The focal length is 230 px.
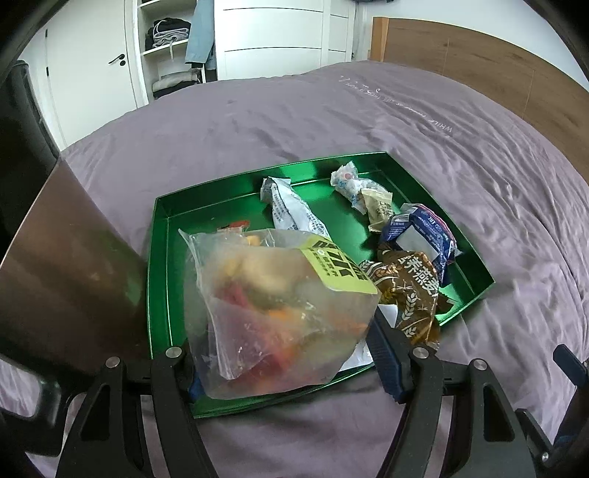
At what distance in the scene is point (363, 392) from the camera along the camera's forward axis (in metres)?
0.125

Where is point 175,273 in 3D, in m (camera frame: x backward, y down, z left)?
(-0.198, 0.024, 0.115)

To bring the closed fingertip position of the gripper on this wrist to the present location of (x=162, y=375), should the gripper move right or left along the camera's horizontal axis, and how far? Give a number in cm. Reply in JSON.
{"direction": "left", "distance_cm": 4.4}

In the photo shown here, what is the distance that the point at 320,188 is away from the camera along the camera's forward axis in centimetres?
27.3

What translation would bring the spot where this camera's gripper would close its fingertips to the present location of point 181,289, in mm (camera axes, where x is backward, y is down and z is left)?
(-58, 3, 103)

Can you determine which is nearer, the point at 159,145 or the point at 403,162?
the point at 403,162

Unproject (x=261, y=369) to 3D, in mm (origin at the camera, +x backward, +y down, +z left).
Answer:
(-72, 42, 11)

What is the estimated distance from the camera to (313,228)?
195 millimetres

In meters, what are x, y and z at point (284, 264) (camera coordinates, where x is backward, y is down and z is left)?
(-0.089, 0.006, 0.004)

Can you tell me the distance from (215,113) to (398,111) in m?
0.469

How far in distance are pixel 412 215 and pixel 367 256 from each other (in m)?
0.059

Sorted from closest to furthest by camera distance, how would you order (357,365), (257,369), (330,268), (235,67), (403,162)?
(257,369) → (330,268) → (357,365) → (403,162) → (235,67)

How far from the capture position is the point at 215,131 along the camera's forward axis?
36.5 cm

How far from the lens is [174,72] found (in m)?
1.137

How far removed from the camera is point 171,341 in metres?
0.159

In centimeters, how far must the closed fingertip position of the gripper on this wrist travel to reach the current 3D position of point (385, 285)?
7.4

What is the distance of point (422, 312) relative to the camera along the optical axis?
13.4cm

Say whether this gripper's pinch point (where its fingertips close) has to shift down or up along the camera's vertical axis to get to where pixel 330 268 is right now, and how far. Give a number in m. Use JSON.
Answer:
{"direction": "up", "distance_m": 0.027}

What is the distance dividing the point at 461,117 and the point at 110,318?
2.338ft

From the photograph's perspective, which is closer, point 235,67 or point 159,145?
point 159,145

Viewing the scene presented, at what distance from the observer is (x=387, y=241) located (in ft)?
0.638

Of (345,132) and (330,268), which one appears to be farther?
(345,132)

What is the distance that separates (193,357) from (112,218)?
0.276 meters

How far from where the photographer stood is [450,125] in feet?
1.279

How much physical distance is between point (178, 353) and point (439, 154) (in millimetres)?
463

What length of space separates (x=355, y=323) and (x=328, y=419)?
85 millimetres

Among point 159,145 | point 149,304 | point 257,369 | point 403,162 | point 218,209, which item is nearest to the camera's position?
point 257,369
